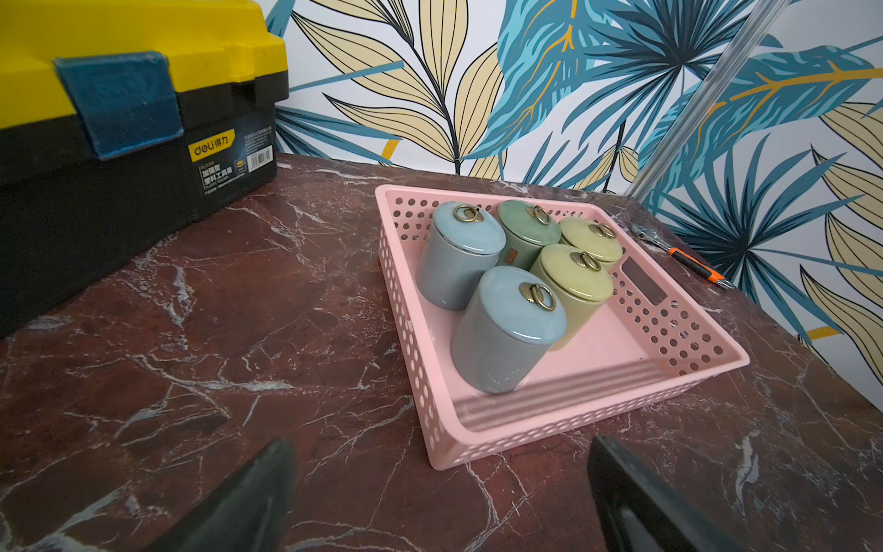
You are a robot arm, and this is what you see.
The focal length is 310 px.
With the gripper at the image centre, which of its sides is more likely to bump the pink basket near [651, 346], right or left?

right

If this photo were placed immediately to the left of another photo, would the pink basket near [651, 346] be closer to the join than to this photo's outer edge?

yes

